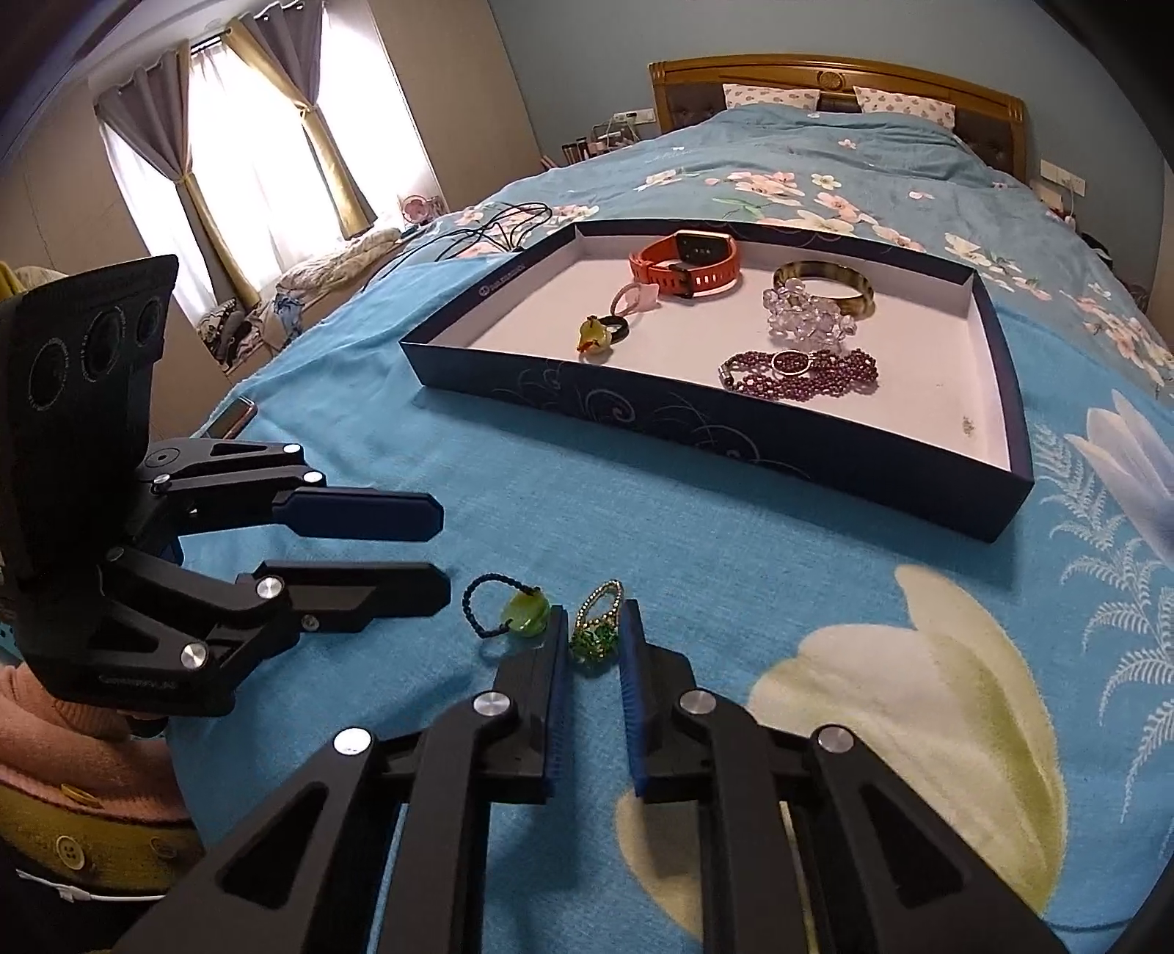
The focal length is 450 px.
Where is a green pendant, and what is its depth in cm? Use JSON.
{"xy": [527, 610], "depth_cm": 13.3}
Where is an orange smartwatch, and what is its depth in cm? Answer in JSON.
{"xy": [687, 253], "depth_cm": 26.6}
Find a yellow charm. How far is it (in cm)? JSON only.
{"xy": [593, 332], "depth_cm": 21.6}
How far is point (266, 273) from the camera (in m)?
1.662
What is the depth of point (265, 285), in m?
1.683
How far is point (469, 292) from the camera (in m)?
0.258
